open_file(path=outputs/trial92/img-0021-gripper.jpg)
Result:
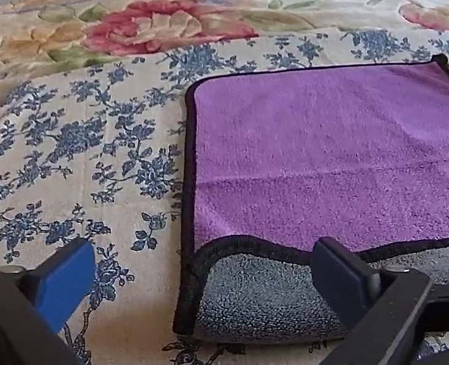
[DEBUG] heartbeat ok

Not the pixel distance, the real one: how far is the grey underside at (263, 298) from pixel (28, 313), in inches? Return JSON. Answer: {"value_in": 5.5}
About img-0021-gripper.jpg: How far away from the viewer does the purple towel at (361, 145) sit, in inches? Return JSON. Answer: {"value_in": 13.4}
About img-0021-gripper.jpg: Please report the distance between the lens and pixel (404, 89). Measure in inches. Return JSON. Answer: {"value_in": 16.2}
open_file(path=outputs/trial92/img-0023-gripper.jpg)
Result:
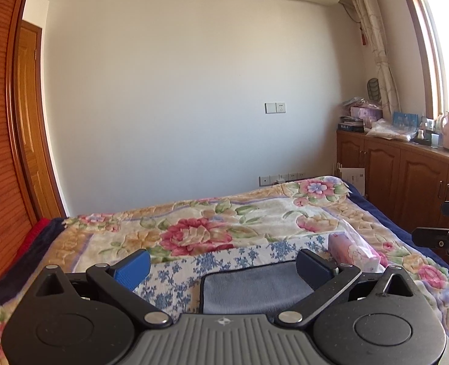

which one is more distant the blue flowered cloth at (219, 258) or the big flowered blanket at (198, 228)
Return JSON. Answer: {"value": "big flowered blanket"}
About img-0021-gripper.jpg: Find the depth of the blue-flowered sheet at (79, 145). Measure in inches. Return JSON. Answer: {"value_in": 14.7}
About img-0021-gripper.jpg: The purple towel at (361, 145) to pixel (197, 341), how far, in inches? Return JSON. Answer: {"value_in": 8.0}
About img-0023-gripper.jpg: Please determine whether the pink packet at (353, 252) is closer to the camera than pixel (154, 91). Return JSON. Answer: {"value": true}
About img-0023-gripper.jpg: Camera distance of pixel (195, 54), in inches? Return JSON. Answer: {"value_in": 59.3}
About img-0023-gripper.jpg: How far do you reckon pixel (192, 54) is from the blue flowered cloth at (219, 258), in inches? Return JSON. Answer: {"value_in": 58.5}
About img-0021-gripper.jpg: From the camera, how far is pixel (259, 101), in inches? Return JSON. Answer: {"value_in": 16.2}
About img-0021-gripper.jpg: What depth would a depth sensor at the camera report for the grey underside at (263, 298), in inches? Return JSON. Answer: {"value_in": 8.1}
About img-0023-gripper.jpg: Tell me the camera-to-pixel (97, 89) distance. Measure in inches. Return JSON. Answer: {"value_in": 57.4}
